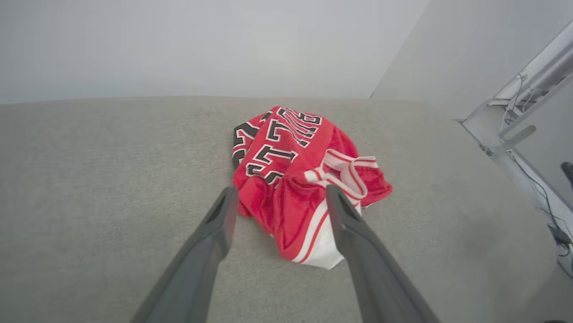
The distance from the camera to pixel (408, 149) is 442 mm.
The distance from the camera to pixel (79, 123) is 314 mm.
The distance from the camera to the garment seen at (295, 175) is 219 mm.
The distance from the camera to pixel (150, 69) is 467 mm.
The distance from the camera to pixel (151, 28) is 411 mm.
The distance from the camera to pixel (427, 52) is 795 mm.
